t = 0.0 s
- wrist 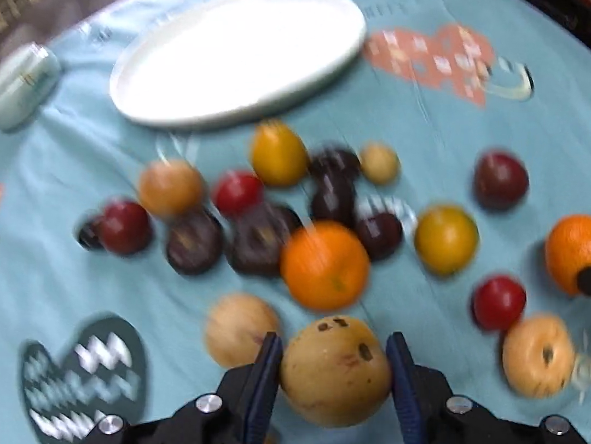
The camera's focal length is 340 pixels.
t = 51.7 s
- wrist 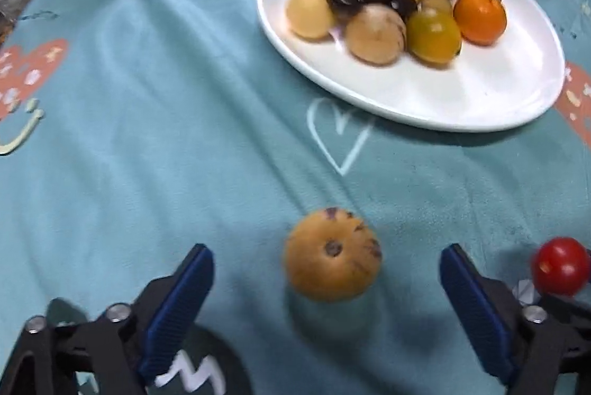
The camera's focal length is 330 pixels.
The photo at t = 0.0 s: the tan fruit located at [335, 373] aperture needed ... 1.4 inches
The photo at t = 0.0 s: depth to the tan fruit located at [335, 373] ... 3.7 inches
